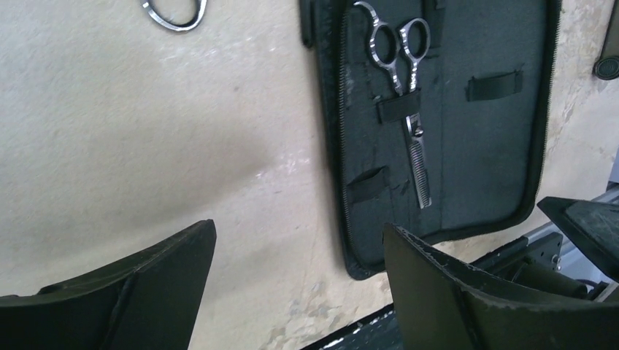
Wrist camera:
If you stood where the camera is, facing the same way, which way, right or left, would you turn your head to look straight at the scissors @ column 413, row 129?
=> right
From the camera's view, which side of the gripper is the scissors on, right or left?
=> right
